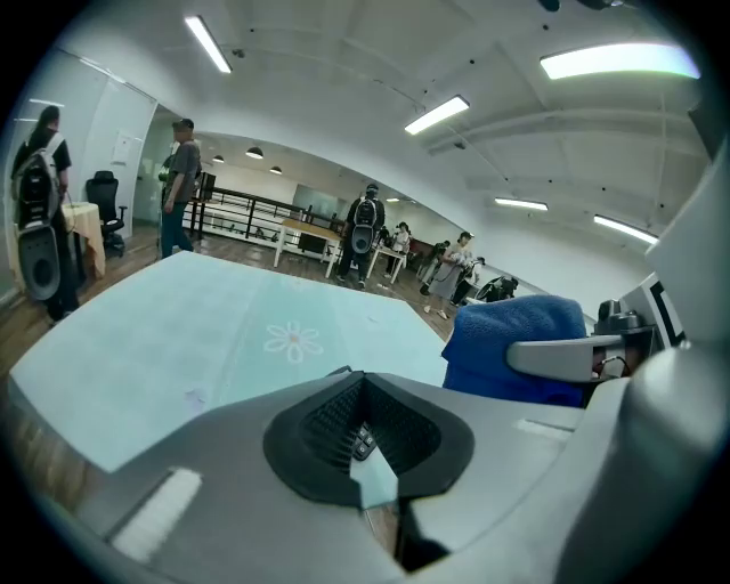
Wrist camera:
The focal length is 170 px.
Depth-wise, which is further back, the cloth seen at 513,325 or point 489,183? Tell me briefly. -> Looks like point 489,183.
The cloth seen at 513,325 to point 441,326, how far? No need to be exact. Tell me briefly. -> Close to 129 inches.
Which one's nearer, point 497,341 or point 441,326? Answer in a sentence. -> Point 497,341 is the nearer one.
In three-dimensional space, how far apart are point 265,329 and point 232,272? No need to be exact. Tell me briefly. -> Straight line: 15 inches.
